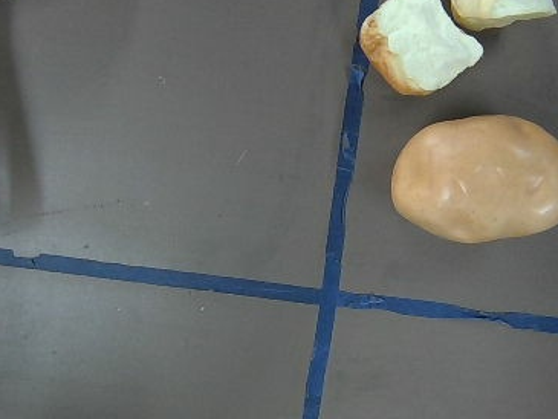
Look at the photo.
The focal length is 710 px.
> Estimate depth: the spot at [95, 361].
16.9 in
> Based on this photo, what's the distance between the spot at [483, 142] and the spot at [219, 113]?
5.8 in
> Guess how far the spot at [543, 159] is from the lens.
14.1 in
